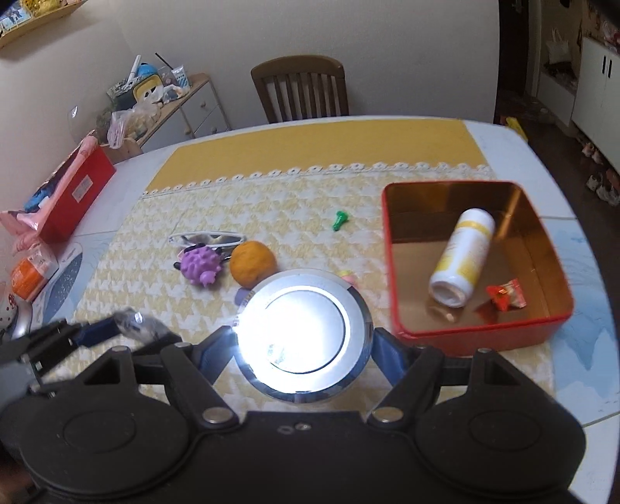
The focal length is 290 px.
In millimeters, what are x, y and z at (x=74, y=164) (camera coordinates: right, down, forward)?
(-601, -260, 543)

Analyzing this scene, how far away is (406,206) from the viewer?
33.8 centimetres

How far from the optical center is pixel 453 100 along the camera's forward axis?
1.010 metres

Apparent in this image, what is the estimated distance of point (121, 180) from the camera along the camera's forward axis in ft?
2.161

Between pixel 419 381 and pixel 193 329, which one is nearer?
pixel 419 381

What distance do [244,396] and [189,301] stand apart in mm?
152

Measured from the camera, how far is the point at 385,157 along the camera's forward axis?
0.442 metres

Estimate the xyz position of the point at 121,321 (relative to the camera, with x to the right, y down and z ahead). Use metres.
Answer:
(-0.121, 0.038, 0.161)

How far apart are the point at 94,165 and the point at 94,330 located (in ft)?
2.359

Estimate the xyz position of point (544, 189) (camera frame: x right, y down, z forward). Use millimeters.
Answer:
(393, -123, 339)

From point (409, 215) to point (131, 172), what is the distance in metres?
0.721

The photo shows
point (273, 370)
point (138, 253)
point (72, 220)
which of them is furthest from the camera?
point (72, 220)

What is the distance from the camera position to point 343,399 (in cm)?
24.7

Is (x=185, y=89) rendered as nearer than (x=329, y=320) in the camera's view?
No

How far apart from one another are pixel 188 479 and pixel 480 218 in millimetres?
324

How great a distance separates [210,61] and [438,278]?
131.2cm

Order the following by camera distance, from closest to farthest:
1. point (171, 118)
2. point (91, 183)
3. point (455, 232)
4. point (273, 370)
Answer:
point (273, 370), point (455, 232), point (91, 183), point (171, 118)

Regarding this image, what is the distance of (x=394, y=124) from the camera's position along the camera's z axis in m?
0.500

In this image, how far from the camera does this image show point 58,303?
434 millimetres

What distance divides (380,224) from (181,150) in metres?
0.546

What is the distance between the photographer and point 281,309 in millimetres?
132

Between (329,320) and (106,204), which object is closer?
(329,320)

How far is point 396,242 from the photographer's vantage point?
33.5cm
